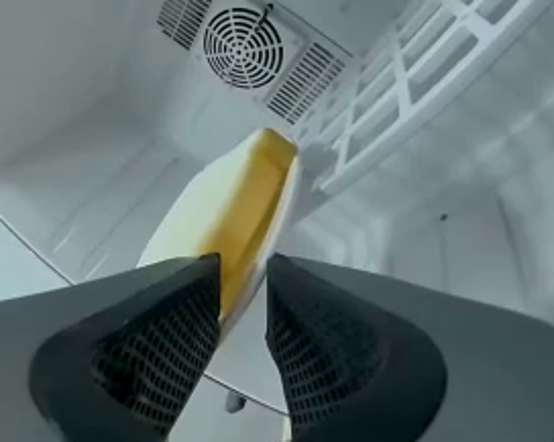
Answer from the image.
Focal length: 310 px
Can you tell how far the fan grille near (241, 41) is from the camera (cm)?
23.8 centimetres
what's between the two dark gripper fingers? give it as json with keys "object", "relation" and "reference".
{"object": "white and yellow item", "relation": "between", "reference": "gripper fingers"}
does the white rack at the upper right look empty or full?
it looks empty
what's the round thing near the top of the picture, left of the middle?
it's a round fan grille with slots in it.
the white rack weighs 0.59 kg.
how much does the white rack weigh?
the white rack weighs 0.59 kg.
